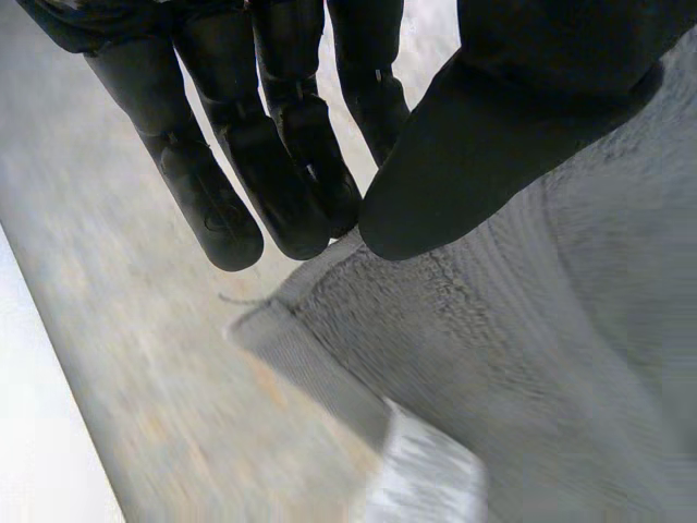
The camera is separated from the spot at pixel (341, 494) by 47.8 cm.
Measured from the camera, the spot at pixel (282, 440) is 51.7 cm away.
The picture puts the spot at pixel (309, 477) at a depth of 49.6 cm.
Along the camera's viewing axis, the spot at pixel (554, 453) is 44.7 cm out.
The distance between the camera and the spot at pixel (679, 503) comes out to 41.6 cm.
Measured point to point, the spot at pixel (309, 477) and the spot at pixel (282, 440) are 5.4 cm apart.
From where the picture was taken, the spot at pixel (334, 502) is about 47.7 cm away.
